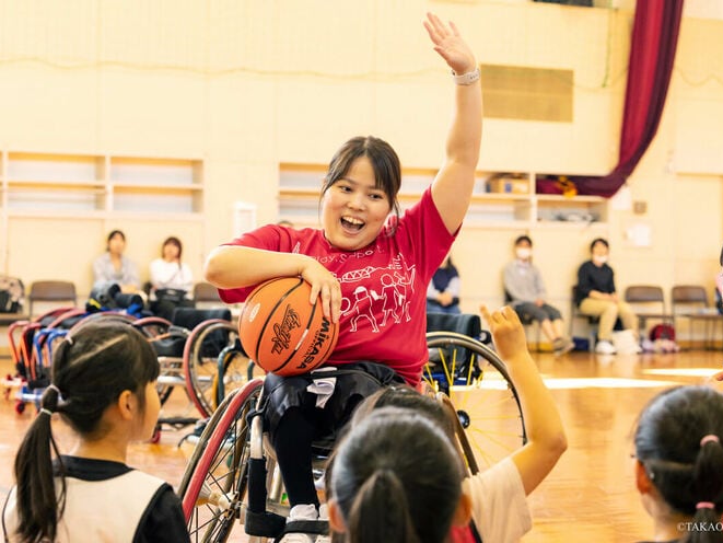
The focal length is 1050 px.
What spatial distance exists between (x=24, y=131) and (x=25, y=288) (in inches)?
58.1

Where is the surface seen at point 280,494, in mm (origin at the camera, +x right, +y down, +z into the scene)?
(-186, 511, 2397)

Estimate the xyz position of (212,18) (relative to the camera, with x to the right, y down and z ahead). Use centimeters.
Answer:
(-146, -249, 1029)

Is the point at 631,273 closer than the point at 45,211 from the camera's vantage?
No

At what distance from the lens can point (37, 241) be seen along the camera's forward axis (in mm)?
9917

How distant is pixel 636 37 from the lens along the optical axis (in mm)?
11583

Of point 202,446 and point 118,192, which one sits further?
point 118,192

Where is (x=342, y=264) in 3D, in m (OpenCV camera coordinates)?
(-0.04, -0.02, 2.42)

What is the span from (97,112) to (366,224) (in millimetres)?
8150

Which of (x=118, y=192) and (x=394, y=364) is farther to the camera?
(x=118, y=192)

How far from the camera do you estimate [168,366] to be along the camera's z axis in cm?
545

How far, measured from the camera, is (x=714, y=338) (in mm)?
11997

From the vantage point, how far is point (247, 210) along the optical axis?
1043 cm

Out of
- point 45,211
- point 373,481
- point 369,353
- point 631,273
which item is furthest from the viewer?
point 631,273

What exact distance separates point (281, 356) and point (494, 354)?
1.61 m

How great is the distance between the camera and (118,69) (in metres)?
10.1

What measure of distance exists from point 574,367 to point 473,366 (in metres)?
5.41

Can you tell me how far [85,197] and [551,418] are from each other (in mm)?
9253

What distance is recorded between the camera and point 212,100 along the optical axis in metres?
10.4

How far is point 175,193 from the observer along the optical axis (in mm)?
10581

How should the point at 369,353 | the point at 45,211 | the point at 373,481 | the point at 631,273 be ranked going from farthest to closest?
the point at 631,273, the point at 45,211, the point at 369,353, the point at 373,481

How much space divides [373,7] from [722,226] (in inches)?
191

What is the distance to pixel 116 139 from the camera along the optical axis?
10.1 meters
